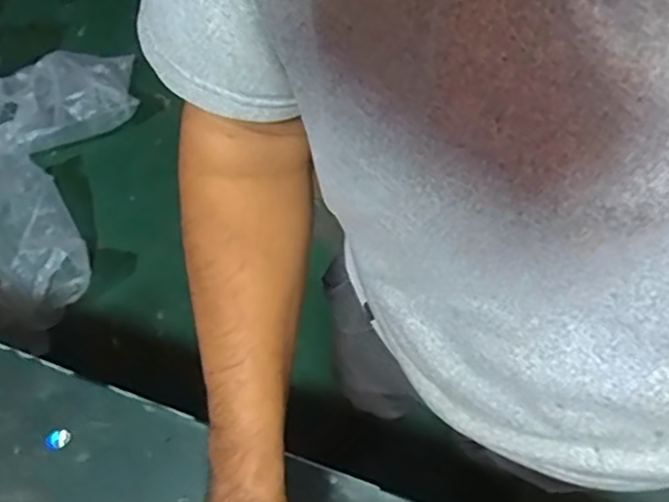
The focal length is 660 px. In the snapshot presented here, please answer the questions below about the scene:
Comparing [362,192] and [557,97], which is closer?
[557,97]

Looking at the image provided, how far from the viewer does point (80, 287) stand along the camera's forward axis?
1.521 metres

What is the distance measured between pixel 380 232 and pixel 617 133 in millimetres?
125

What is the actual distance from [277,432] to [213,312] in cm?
9.2

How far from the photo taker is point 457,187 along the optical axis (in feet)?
0.746

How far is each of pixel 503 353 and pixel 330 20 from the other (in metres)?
0.177

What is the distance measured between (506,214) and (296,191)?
21.2cm

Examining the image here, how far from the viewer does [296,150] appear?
0.404 meters

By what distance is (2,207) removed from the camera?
1614mm

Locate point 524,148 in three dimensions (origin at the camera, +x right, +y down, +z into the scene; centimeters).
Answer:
(5.7, -3.1, 20.3)

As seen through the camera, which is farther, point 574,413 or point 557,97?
point 574,413

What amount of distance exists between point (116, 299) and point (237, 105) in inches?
49.89

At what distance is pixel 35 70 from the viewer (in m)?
1.745

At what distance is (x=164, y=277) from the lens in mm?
1552

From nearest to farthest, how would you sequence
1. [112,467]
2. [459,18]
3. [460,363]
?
[459,18] → [460,363] → [112,467]

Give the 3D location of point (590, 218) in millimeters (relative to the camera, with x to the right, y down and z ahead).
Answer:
(76, -10, 200)

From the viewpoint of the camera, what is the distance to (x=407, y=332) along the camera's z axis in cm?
36.1

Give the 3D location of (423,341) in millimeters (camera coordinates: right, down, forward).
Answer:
(48, 49, 358)

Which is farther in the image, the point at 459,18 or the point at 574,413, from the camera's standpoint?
the point at 574,413

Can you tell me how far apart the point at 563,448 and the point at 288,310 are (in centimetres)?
18.1

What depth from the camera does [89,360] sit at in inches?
53.50

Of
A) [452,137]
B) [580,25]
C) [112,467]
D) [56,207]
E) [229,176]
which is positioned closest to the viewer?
[580,25]

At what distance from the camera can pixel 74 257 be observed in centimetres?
146.2
